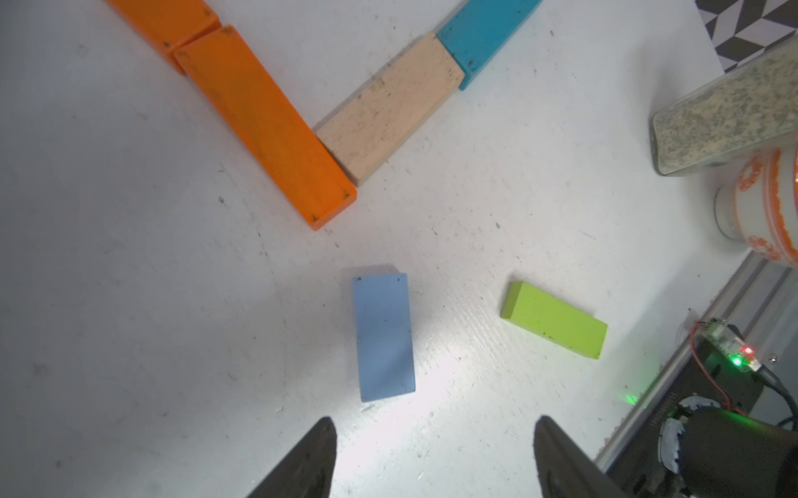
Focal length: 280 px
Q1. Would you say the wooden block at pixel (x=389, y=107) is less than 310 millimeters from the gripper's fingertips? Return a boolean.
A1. True

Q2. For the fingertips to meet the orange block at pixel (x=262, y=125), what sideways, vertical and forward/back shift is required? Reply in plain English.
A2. Move 71 millimeters to the left, 84 millimeters up and 77 millimeters forward.

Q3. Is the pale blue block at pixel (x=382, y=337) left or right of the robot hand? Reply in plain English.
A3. For the pale blue block at pixel (x=382, y=337), it's left.

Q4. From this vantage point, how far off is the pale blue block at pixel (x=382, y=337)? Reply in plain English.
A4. I'd say 147 millimeters.

